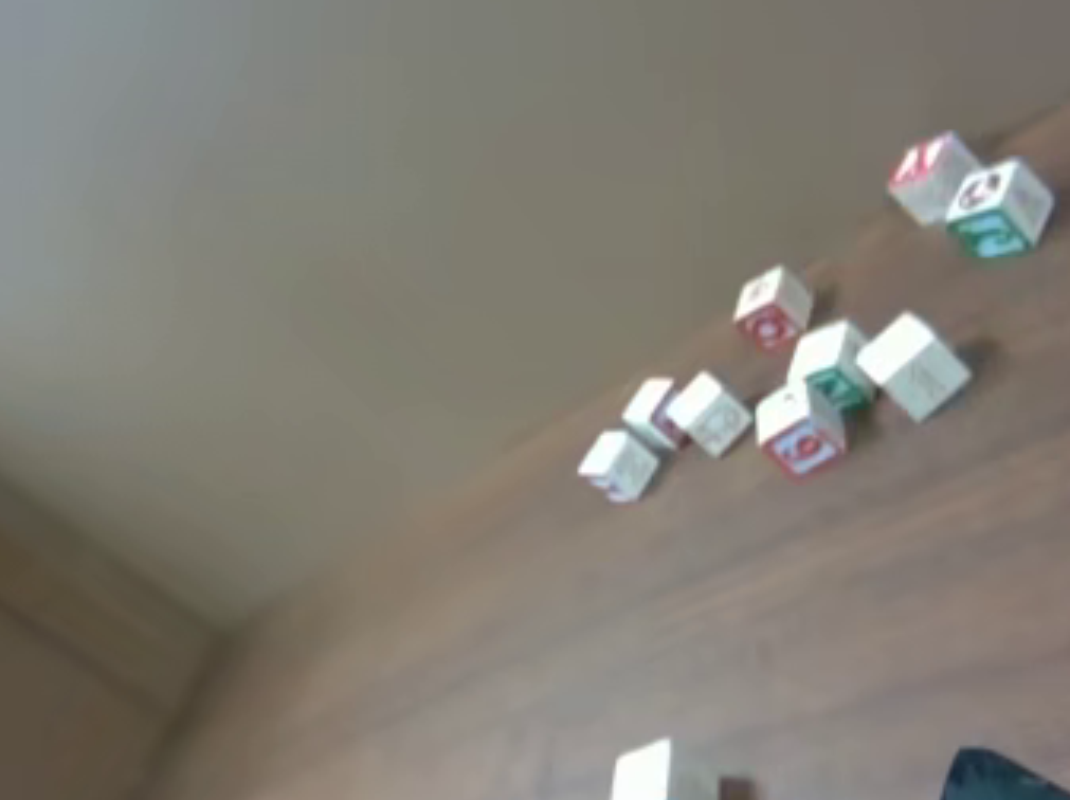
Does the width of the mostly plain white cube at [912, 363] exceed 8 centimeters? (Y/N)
N
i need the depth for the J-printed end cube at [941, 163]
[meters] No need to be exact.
That's 0.52 meters.
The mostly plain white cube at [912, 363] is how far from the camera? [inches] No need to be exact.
That's 17 inches.
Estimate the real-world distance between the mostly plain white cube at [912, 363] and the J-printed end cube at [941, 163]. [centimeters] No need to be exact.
About 14 centimeters apart.
